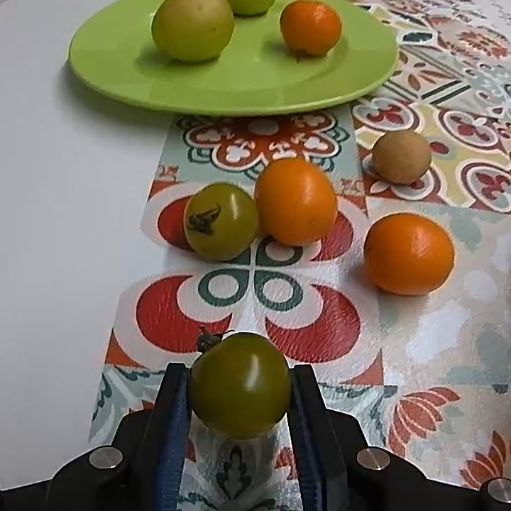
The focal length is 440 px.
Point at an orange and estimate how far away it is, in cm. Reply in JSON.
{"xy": [297, 202], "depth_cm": 16.0}
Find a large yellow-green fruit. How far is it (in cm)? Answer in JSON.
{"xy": [194, 23], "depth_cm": 22.5}
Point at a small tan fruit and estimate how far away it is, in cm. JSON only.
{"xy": [403, 157], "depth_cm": 18.6}
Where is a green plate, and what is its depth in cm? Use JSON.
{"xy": [257, 77], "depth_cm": 24.7}
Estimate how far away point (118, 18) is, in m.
0.282
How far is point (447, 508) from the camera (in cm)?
6.5
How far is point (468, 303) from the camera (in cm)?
16.4
